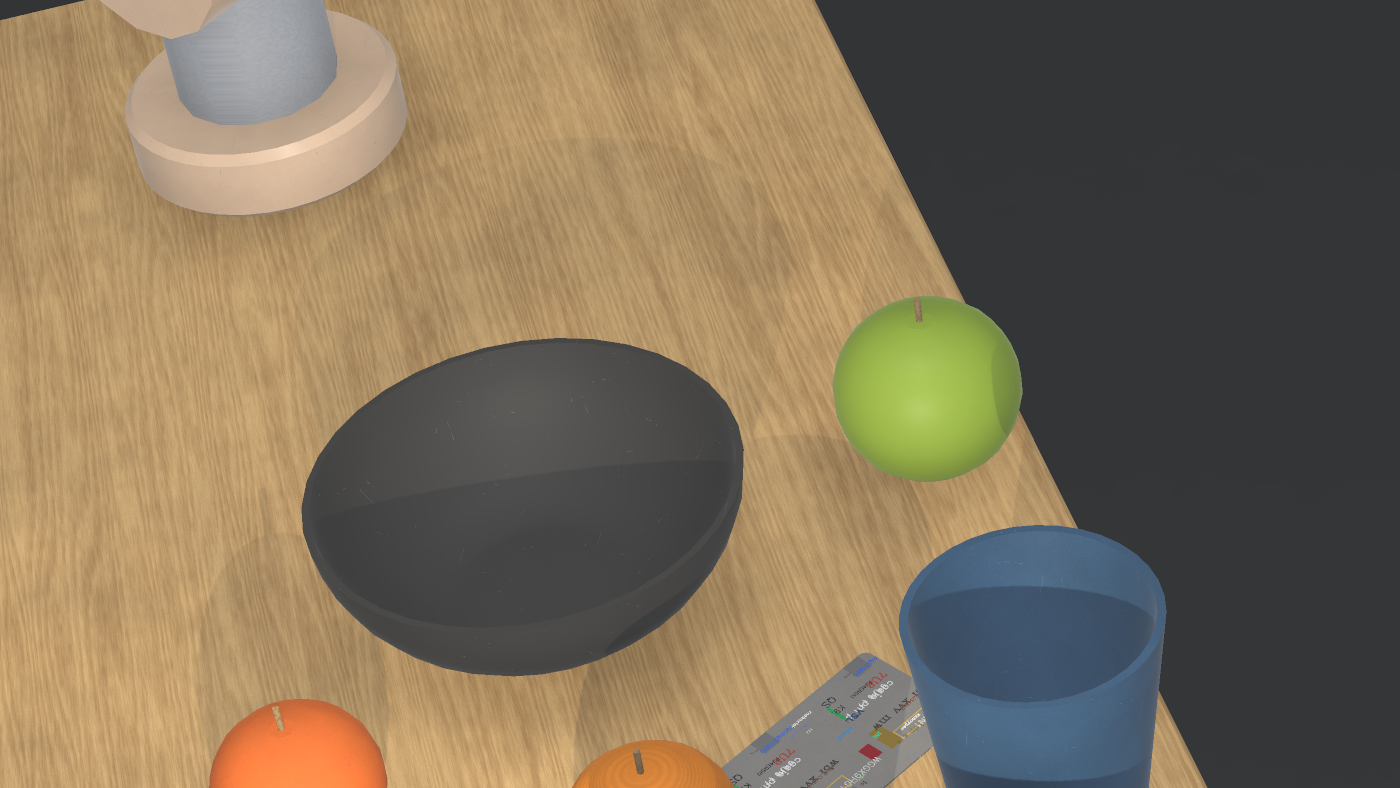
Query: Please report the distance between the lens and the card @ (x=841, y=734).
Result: 1.25 meters.
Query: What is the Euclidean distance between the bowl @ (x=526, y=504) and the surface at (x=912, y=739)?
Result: 0.21 meters.
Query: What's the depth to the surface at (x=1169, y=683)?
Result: 2.51 meters.
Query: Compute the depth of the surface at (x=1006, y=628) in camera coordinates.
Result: 1.18 meters.
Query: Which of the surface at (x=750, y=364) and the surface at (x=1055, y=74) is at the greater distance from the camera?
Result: The surface at (x=1055, y=74).
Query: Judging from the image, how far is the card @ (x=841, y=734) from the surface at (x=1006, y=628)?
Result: 0.10 meters.
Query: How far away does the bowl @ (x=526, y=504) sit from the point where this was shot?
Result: 1.37 meters.
